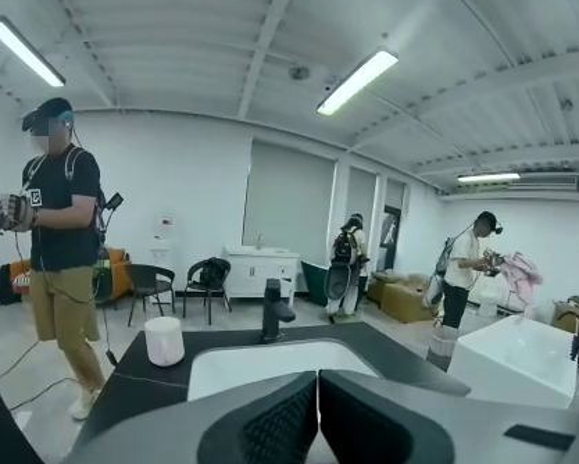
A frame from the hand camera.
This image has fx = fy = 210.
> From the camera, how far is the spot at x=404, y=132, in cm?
292.6cm.
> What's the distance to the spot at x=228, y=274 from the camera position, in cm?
237.8cm.
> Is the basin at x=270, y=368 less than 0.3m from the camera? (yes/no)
No.
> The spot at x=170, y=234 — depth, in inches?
103.5in.
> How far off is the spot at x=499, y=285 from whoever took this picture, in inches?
117.0in.
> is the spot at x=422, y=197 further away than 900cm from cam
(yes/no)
No.
